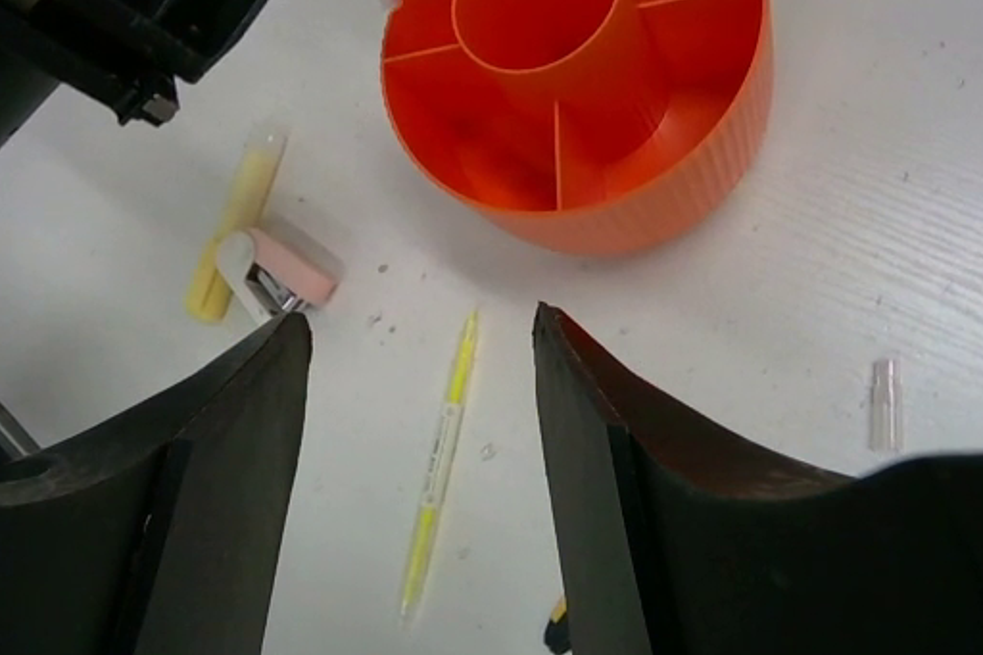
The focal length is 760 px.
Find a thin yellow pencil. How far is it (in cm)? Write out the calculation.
Location: (440, 463)
Opposite edges: (405, 619), (476, 310)
Apparent span = sqrt((476 - 405)^2 + (619 - 310)^2) = 317 px
True span: about 14.5 cm
Distance = focal length * true span / apparent span = 760 * 14.5 / 317 = 34.8 cm
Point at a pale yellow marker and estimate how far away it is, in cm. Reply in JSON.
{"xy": [239, 223], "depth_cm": 43.2}
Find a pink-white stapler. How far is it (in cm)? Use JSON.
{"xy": [275, 277], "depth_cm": 39.6}
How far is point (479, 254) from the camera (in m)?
0.376
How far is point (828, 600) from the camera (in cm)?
4.0
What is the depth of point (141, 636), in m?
0.067
